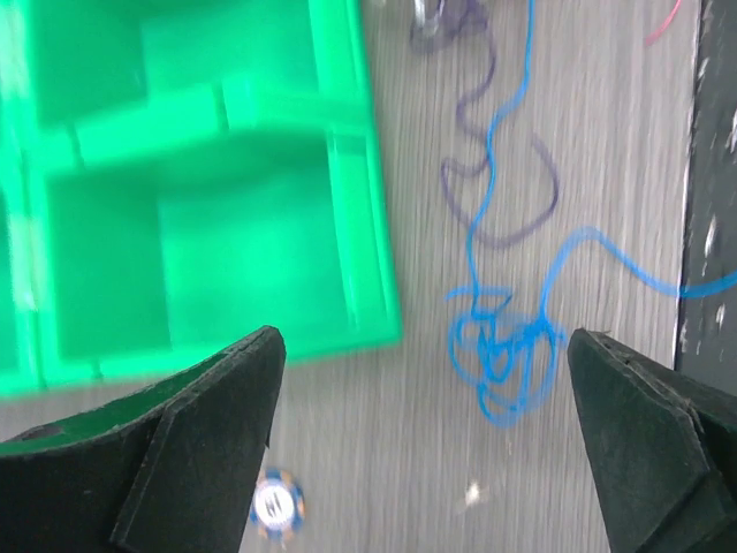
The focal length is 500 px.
**Suppose a robot must pull the green tray at (169, 204), not push it, so it ends up further off-centre in the image. Which side of the green tray at (169, 204) should the gripper hold, left or right?**
left

**To open up the sideways distance to the small round chip at (279, 498), should the arm shift left or right as seen by the wrist camera?**
right

